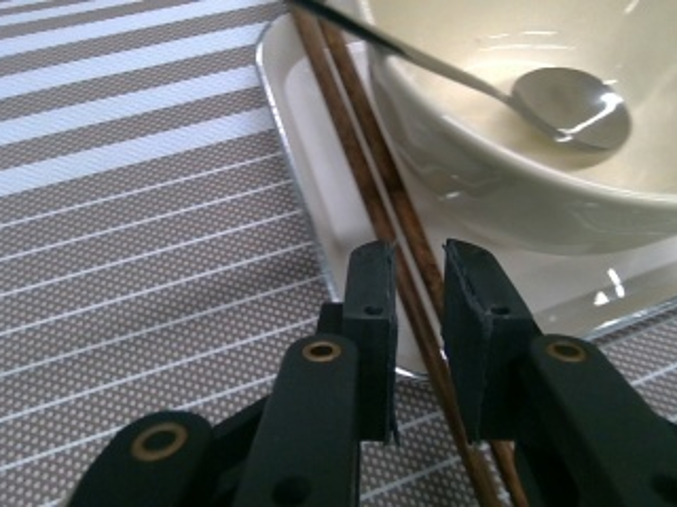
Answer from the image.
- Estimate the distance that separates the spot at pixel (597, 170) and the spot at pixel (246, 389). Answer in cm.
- 13.8 cm.
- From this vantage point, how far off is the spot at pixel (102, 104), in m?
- 0.180 m.
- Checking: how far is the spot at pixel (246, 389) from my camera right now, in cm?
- 13.2 cm.
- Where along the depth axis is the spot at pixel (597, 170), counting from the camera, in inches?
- 6.1 in.
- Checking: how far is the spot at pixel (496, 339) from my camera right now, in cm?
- 6.6 cm.
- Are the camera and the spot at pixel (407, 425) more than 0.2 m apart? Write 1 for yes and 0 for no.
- 0
